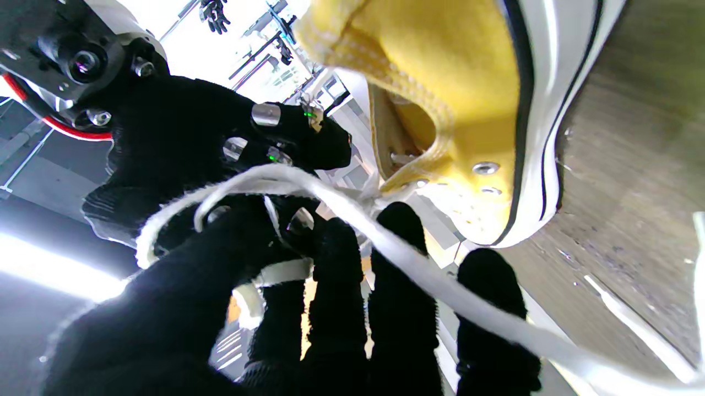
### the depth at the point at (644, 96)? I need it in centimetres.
~8.5 centimetres

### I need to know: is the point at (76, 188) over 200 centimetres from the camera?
yes

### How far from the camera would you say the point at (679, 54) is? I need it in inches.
~2.7 inches

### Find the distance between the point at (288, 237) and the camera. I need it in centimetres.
~14.2 centimetres

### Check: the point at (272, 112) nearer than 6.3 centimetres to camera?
no

